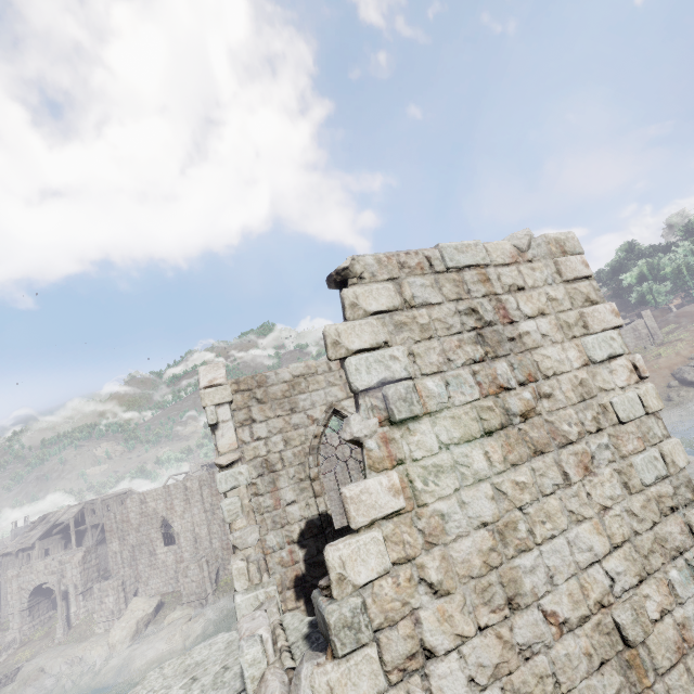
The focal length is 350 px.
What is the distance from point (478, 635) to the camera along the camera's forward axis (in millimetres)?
3301

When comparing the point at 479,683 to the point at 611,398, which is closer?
the point at 479,683

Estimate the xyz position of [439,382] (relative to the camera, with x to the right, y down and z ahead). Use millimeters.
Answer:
(1072, 407, 4012)

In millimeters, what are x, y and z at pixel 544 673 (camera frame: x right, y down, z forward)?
(1928, 3185, 3381)

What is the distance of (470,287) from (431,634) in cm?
380

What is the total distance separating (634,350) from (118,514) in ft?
228

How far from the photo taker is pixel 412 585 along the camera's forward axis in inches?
128

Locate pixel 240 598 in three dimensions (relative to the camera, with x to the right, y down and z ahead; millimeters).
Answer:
(-1440, 3385, 4680)

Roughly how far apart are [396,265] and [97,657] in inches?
1566

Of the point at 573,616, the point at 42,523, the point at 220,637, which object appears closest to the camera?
the point at 573,616

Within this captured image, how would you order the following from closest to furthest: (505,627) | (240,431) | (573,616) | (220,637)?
(505,627) < (573,616) < (220,637) < (240,431)

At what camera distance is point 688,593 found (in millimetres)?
4172

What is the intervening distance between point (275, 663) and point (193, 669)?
137 cm

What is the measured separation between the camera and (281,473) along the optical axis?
8.40m

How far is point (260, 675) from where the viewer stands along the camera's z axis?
3.23m

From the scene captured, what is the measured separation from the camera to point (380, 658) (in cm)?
299

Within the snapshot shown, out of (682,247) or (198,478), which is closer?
(198,478)

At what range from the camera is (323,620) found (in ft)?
9.89

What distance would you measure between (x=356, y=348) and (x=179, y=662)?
4.56 m

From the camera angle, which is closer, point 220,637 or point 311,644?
point 311,644

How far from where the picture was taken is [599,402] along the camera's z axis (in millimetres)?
4668

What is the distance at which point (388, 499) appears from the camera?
11.1ft

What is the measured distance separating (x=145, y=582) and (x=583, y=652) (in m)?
42.4
